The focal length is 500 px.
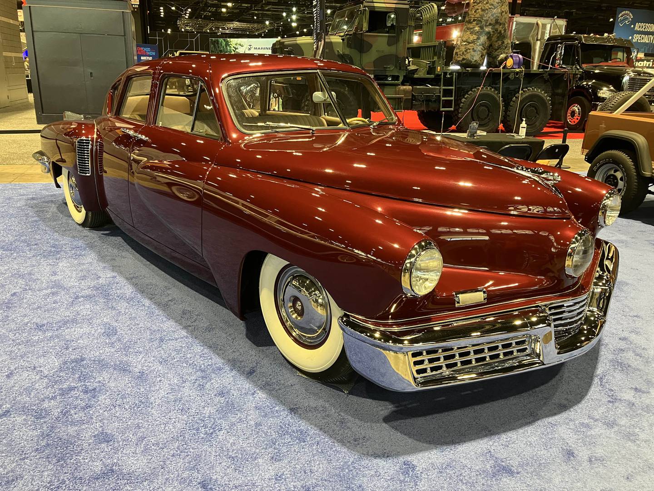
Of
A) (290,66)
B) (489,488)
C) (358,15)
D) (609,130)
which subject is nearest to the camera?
(489,488)

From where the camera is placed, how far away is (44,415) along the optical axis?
2.04 m

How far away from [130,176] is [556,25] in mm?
14001

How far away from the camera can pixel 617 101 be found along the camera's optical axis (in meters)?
6.42

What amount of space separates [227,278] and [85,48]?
10.3 meters

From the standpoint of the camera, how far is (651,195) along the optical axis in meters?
6.09

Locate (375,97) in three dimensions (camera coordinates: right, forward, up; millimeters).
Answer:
(327, 3346, 992)

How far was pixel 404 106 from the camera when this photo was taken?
994cm

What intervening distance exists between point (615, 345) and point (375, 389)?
1397mm

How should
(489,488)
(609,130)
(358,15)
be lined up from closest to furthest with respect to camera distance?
(489,488)
(609,130)
(358,15)

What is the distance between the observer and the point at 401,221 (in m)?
2.09

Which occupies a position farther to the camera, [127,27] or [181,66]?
[127,27]

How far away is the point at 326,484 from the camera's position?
173 cm

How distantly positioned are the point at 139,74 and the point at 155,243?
1.25m

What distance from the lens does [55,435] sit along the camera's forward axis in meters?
1.93

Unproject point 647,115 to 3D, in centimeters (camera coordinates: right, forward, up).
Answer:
(362, 564, 146)

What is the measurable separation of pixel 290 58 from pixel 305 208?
56.7 inches

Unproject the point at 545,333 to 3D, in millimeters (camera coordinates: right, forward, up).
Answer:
(849, 1944, -340)

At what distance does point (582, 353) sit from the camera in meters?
2.11

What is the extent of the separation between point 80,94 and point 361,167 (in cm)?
1053

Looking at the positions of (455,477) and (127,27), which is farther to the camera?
(127,27)

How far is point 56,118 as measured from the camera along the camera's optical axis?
1090 centimetres

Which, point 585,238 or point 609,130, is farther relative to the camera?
point 609,130
